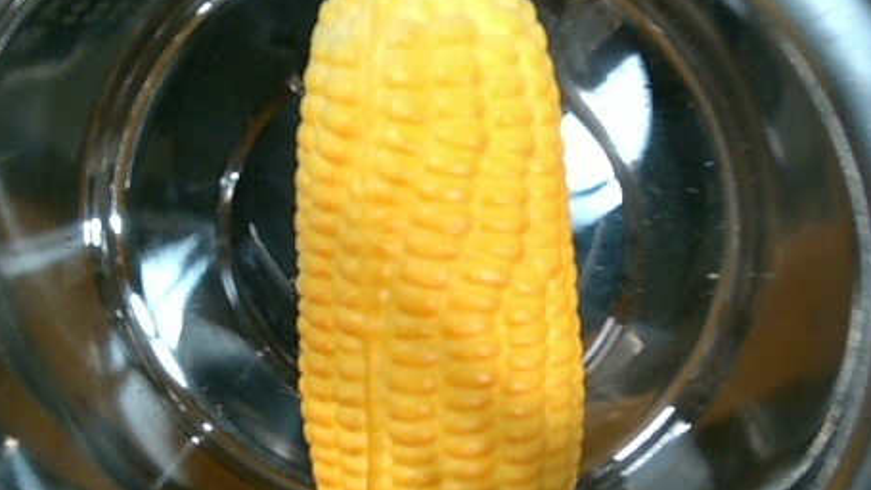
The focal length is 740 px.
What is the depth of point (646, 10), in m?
0.196
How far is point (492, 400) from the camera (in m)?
0.121
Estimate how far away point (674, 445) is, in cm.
21.9
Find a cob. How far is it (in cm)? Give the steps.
Location: (443, 376)
Edges: (299, 247), (568, 227)
Apparent size = √((568 - 299)² + (247 - 227)²) = 270 px
Physical size ≈ 4.4 cm
Depth = focal length × physical size / apparent size = 740 × 4.4 / 270 = 12.1 cm
